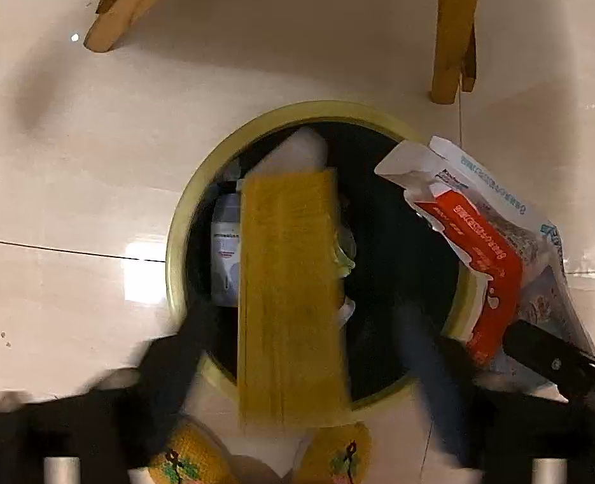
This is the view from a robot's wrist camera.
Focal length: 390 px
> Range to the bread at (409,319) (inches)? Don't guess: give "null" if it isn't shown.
null
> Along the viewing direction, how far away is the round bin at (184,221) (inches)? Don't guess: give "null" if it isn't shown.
9.5 inches
